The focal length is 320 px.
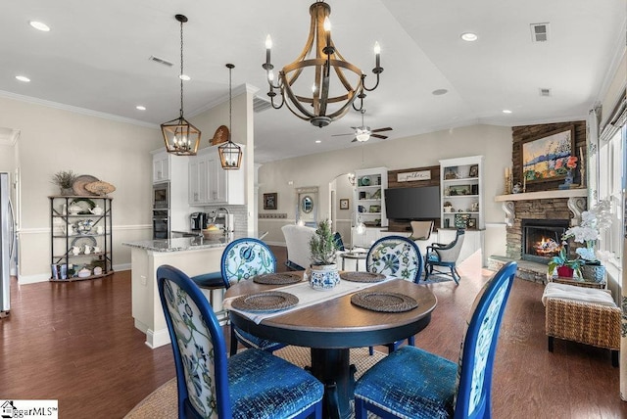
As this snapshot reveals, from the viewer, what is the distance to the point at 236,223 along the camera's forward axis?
4.81 m

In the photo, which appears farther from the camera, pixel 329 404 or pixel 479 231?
pixel 479 231

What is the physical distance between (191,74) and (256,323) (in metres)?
3.86

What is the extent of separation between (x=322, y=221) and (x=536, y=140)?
19.2 ft

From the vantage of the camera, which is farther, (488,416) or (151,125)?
(151,125)

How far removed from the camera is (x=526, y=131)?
6.05 meters

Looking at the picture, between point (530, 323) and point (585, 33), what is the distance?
2.88m

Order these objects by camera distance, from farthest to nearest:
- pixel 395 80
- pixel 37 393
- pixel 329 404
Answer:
pixel 395 80 → pixel 37 393 → pixel 329 404

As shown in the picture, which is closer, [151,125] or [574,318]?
[574,318]

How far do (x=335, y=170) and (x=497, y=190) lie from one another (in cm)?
430

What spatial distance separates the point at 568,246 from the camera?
5246 mm

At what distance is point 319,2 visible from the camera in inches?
71.5

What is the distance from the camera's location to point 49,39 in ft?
11.1

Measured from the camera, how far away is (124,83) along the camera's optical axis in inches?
177

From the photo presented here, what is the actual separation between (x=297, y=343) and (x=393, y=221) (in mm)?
6991

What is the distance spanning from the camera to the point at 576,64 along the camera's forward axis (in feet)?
11.3

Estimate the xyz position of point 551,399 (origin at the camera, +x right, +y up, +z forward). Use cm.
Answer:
(154, -124, 206)

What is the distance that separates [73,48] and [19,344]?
3.11m

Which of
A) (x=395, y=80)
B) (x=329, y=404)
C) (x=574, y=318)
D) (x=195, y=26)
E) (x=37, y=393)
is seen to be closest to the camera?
(x=329, y=404)

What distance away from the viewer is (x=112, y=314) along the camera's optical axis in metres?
3.65

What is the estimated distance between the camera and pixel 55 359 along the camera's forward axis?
8.43 feet

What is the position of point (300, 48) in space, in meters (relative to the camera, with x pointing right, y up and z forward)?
(-0.15, 1.81, 3.56)

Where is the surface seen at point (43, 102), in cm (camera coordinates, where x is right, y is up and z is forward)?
(-447, 178, 525)
